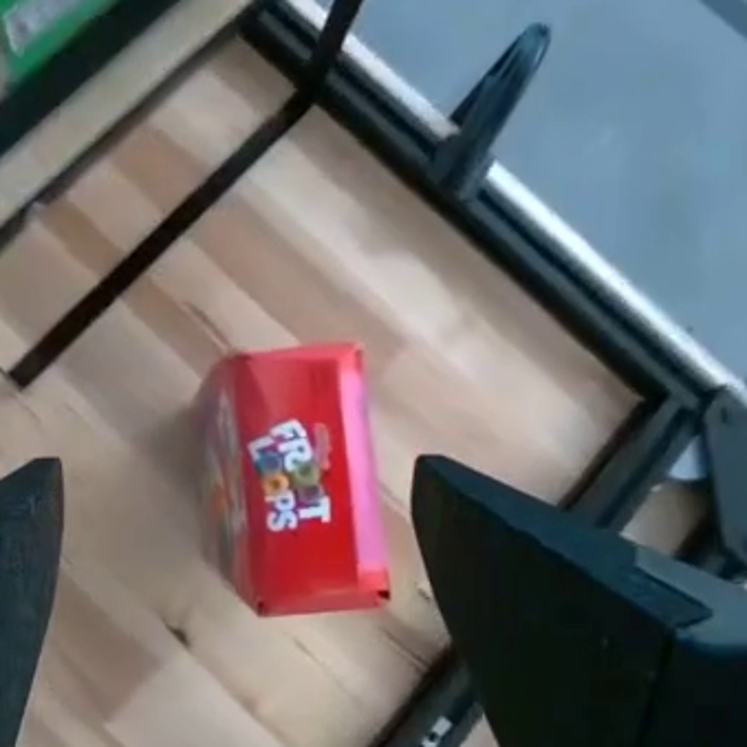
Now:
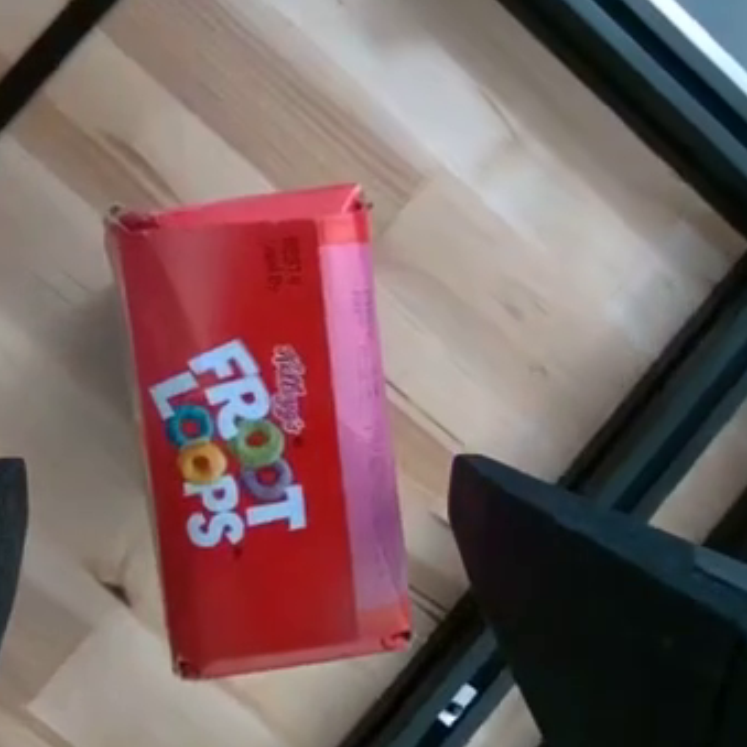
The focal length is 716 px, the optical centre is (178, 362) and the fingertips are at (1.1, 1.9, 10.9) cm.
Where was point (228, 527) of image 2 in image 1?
[288, 520]
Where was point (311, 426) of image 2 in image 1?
[334, 466]
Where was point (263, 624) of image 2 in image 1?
[307, 576]
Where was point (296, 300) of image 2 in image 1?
[327, 400]
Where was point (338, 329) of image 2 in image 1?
[348, 417]
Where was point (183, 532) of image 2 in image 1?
[264, 522]
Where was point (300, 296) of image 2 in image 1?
[329, 398]
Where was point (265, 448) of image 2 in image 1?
[309, 476]
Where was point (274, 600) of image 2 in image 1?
[313, 562]
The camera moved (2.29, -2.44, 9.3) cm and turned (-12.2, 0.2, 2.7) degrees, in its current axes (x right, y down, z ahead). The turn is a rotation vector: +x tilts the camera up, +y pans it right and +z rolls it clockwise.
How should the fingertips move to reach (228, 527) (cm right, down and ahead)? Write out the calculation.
In image 1: (288, 520)
Lens distortion: small
Corrected for the turn = (288, 520) rotated by (12.2, -0.2, -2.7) degrees = (287, 360)
Parallax in y = 360 - 527 = -167 px
Pixels from centre = 360 - 362 = -2 px
Depth = (focal length × move down - pixels from centre × move ahead) / parallax = (716 × (-2.44) - (-2) × 9.3) / (-167) = (-1747.04 - (-18.6)) / (-167) = -1728.44 / (-167) = 10.3 cm
Right of the camera = (x - centre x) × depth / focal length = (228 - 178) × 10.3 / 716 = 0.7 cm
Down from the camera = (y - centre y) × depth / focal length = (527 - 362) × 10.3 / 716 = 2.4 cm
Offset = (right, down, depth) - fingertips = (0.7, 2.4, 10.3) - (1.1, 1.9, 10.9) = (-0.4, 0.5, -0.6) cm
Between the fingers? yes
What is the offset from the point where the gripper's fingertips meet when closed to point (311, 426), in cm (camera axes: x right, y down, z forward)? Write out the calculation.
In image 1: (334, 466)
Lens distortion: small
Corrected for the turn = (334, 466) rotated by (12.2, -0.2, -2.7) degrees = (331, 305)
Parallax in y = 305 - 426 = -121 px
Pixels from centre = 305 - 362 = -57 px
Depth = (focal length × move down - pixels from centre × move ahead) / parallax = (716 × (-2.44) - (-57) × 9.3) / (-121) = (-1747.04 - (-530.1)) / (-121) = -1216.94 / (-121) = 10.1 cm
Right of the camera = (x - centre x) × depth / focal length = (311 - 178) × 10.1 / 716 = 1.9 cm
Down from the camera = (y - centre y) × depth / focal length = (426 - 362) × 10.1 / 716 = 0.9 cm
Offset = (right, down, depth) - fingertips = (1.9, 0.9, 10.1) - (1.1, 1.9, 10.9) = (0.8, -1.0, -0.8) cm
Between the fingers? maybe
